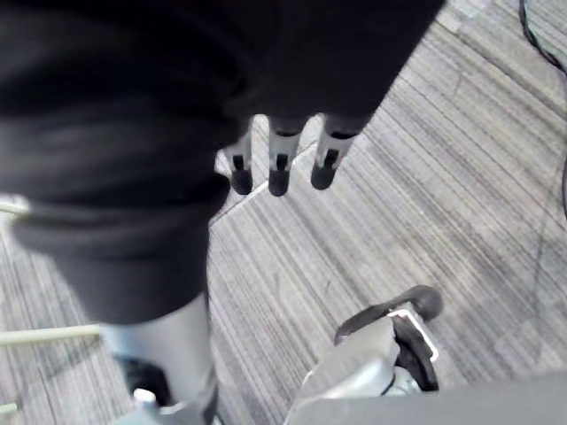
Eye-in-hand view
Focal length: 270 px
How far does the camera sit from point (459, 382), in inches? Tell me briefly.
From the viewpoint of this photo, point (459, 382) is 16.4 inches away.
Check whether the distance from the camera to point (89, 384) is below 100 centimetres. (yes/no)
Yes.
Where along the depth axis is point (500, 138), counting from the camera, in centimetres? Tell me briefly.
The depth of point (500, 138) is 46.0 centimetres.
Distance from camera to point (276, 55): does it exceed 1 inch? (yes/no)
Yes.
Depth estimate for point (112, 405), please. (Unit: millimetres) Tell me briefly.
Measured from the camera, point (112, 405) is 638 millimetres away.
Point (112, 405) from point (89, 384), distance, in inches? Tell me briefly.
Straight-line distance, point (112, 405) to point (89, 384): 3.5 inches.
